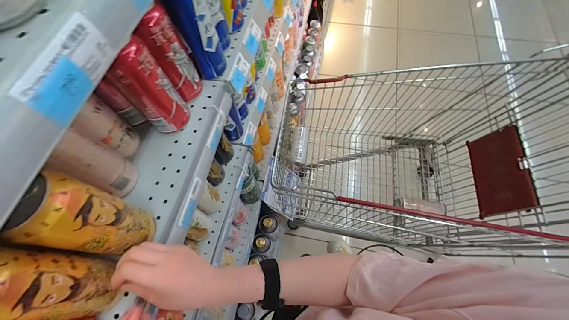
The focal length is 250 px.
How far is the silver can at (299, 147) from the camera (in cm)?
101.0
